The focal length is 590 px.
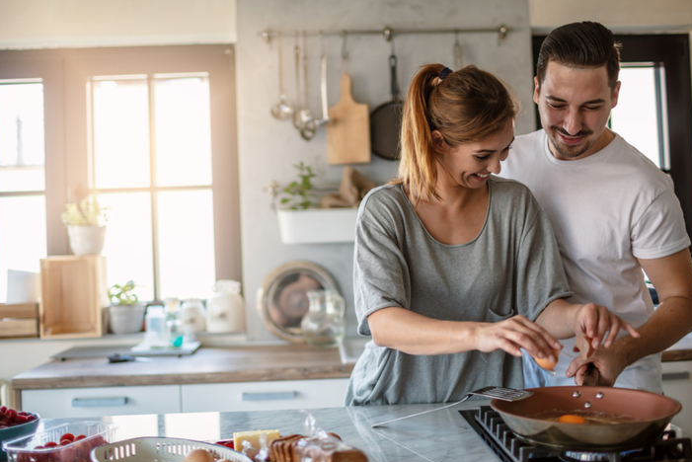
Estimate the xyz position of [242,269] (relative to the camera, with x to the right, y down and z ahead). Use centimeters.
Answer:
(-49, 18, 281)

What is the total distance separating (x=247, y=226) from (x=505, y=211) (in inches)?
61.6

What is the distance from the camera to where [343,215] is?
8.39 feet

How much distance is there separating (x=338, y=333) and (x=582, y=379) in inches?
56.3

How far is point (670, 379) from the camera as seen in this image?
7.18 feet

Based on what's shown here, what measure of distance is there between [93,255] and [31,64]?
0.97 metres

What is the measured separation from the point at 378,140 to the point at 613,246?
143 cm

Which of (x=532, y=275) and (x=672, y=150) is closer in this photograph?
(x=532, y=275)

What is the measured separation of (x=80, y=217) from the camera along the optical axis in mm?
2638

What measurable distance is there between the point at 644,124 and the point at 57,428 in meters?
2.83

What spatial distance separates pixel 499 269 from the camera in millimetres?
1345

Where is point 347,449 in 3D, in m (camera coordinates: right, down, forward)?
(0.00, 0.30, 0.83)

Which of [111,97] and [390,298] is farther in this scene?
[111,97]

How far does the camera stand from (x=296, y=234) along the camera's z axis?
8.42ft

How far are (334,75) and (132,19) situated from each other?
95cm

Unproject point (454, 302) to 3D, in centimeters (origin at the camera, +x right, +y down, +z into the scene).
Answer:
(25, 16, 134)

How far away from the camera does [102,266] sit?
8.87 feet

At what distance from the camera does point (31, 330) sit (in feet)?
8.72

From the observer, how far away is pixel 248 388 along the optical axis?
7.23ft

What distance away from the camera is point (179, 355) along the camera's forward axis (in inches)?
97.4

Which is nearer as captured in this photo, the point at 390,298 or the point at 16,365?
the point at 390,298
